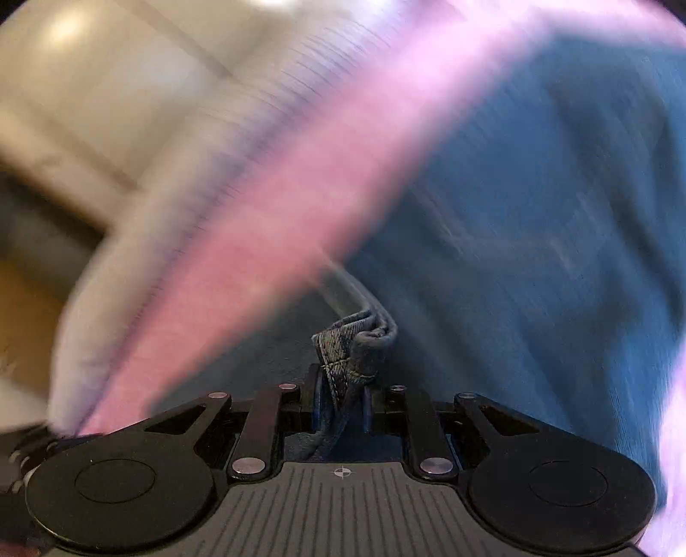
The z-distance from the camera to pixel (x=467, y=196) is 23.4 cm.
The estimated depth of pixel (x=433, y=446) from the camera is 6.2 cm.
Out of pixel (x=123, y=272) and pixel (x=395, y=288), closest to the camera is pixel (x=395, y=288).
